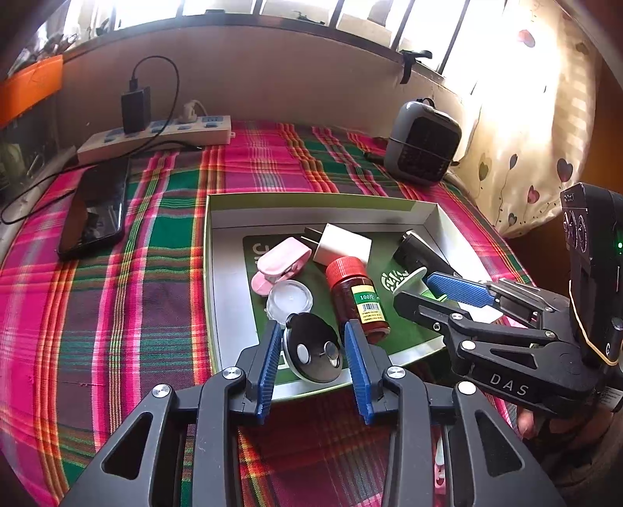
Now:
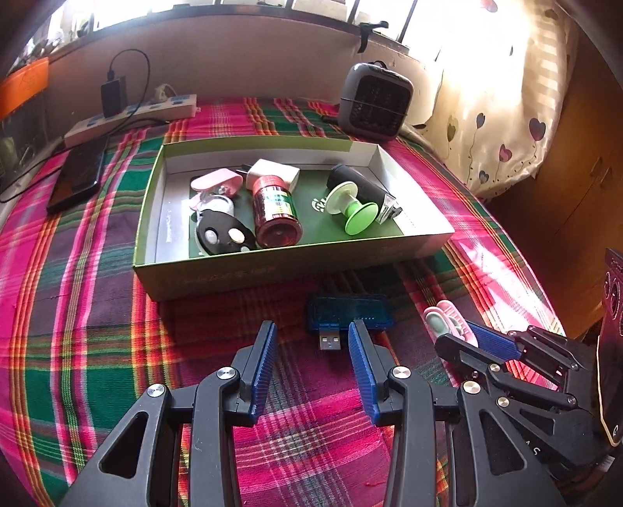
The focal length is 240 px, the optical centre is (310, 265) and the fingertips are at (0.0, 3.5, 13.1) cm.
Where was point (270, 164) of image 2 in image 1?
[340, 234]
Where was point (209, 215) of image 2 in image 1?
[297, 324]
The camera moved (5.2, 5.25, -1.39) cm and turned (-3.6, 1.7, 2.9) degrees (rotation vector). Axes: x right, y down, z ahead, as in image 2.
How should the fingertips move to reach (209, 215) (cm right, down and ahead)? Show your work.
In image 1: (297, 324)
Lens distortion: small
With the camera's turn undone = (297, 324) rotated by (3.6, -1.7, -2.9) degrees = (293, 309)
Shift in y = 309 - 215 = 94 px
Pixels from centre = 309 - 265 = 44 px
Depth = (focal length * move down - pixels from centre * move ahead) / shift = (240 * 5.25 - 44 * (-1.39)) / 94 = (1260 - (-61.16)) / 94 = 1321.16 / 94 = 14.1 cm
Right of the camera: about -6.4 cm
Down from the camera: about -3.1 cm
From the fingertips = (right, down, depth) - fingertips = (-6.4, -3.1, 14.1) - (0.0, 3.5, 13.1) = (-6.4, -6.6, 1.0) cm
Between the fingers? no
